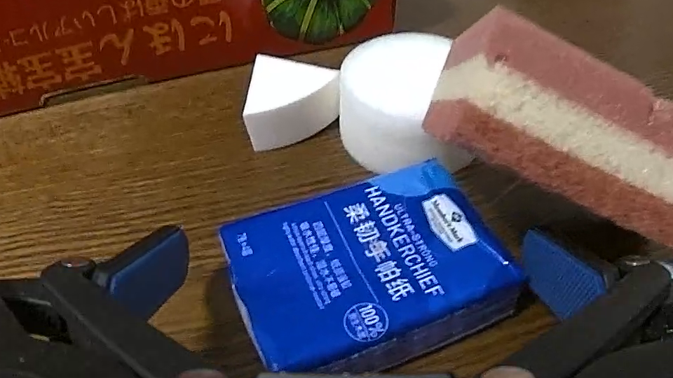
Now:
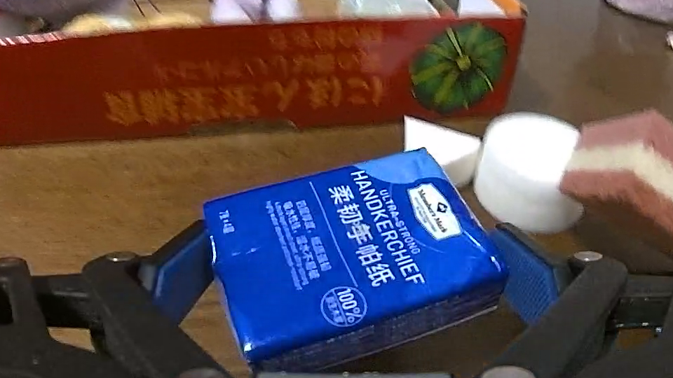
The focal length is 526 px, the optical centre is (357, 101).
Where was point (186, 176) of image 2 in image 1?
[31, 152]
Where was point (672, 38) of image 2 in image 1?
out of view
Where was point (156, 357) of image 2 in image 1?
on the gripper
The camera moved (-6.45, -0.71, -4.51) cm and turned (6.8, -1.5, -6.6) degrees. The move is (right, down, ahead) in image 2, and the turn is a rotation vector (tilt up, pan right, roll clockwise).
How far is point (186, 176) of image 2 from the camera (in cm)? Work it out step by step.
In image 1: (31, 152)
Lens distortion: too large to triangulate
Estimated depth ≈ 26.0 cm
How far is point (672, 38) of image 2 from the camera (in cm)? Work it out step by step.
In image 1: out of view, so can't triangulate
Estimated depth ≈ 45.5 cm
